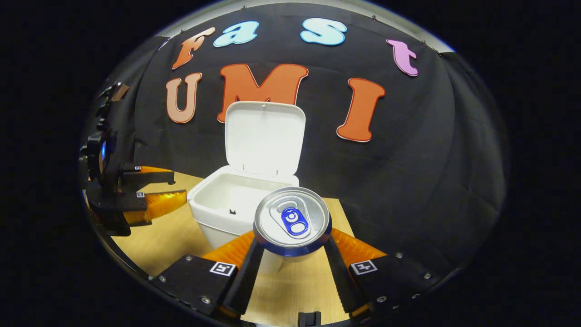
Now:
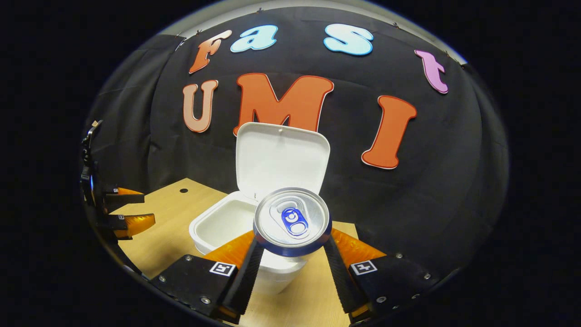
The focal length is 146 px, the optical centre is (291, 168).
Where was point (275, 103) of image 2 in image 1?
[256, 89]
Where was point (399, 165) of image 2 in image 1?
[372, 138]
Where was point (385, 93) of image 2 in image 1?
[354, 76]
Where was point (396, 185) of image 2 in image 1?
[371, 157]
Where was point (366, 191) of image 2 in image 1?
[344, 164]
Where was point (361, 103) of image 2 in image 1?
[333, 86]
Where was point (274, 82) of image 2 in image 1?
[254, 71]
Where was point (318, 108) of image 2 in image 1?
[294, 91]
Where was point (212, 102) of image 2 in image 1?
[196, 93]
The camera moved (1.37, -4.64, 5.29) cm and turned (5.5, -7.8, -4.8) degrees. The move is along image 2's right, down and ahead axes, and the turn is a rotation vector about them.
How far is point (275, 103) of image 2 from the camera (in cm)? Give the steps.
Match in image 1: (256, 89)
Lens distortion: too large to triangulate
Depth by eye ~ 45.4 cm
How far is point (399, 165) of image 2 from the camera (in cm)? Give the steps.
Match in image 1: (372, 138)
Lens distortion: too large to triangulate
Depth by eye ~ 44.6 cm
